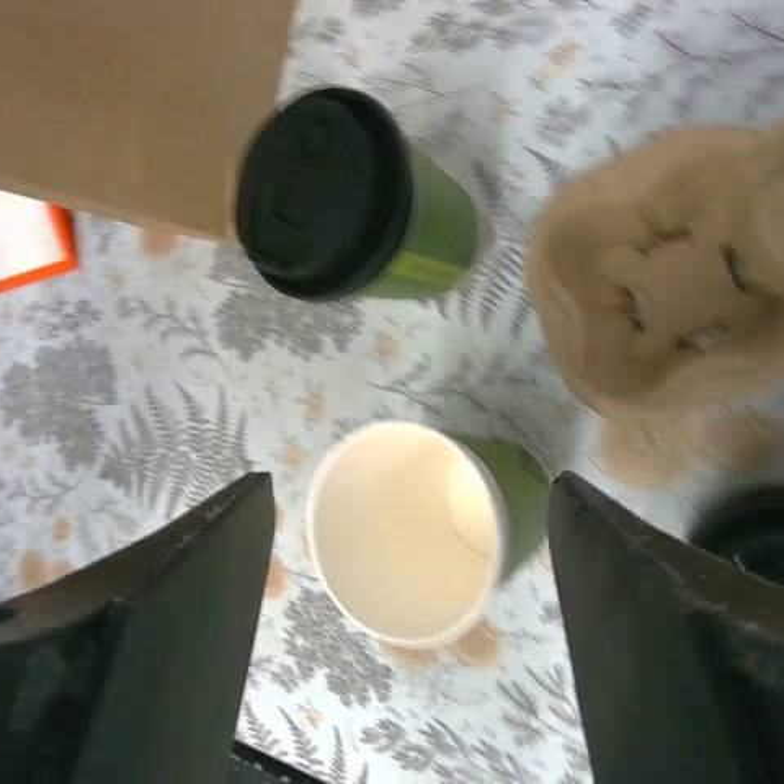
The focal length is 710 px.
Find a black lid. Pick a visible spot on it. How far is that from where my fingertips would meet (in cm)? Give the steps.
Where the fingertips would meet: at (408, 487), depth ≈ 14.9 cm
Black lid: at (325, 191), depth ≈ 28.2 cm
Forward = object depth - fingertip depth = 28.2 - 14.9 = 13.3 cm
Right of the fingertips ≈ -3.4 cm
Down from the fingertips ≈ -10.1 cm
Distance = √(forward² + right² + down²) = √(13.3² + (-3.4)² + (-10.1)²) = 17.0 cm
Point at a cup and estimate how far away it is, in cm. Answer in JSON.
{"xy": [422, 572], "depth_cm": 30.9}
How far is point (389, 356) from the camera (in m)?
0.410
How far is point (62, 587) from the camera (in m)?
0.086
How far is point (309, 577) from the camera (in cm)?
43.9
